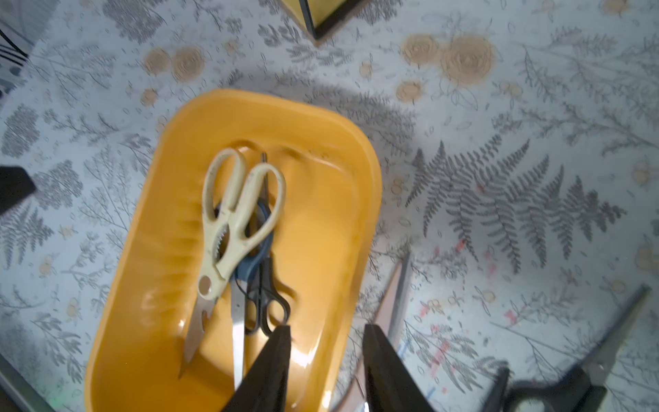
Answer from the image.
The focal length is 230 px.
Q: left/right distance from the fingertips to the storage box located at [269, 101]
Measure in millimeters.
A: left by 40 mm
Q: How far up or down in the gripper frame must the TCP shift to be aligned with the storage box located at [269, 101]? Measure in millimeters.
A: up by 77 mm
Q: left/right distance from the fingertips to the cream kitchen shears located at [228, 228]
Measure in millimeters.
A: left by 86 mm
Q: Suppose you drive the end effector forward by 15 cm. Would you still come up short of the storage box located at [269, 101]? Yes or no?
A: no
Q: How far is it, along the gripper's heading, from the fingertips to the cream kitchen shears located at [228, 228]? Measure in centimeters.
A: approximately 10.8 cm
